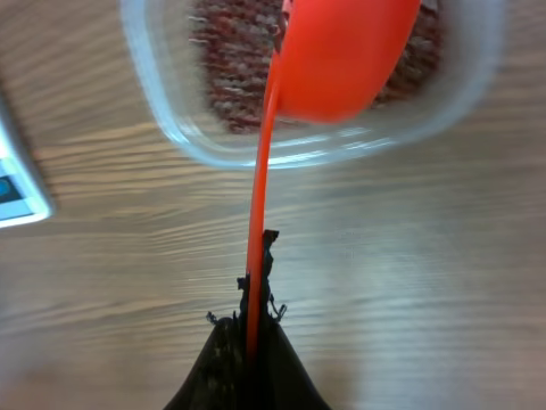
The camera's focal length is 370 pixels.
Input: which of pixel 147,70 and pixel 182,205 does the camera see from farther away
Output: Pixel 182,205.
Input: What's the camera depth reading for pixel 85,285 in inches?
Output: 14.3 inches.
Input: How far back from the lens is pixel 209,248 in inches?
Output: 12.2 inches.
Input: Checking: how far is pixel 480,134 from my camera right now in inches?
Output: 9.0 inches.
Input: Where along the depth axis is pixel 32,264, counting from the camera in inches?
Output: 14.6 inches.
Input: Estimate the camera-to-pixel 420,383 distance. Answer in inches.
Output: 12.4 inches.
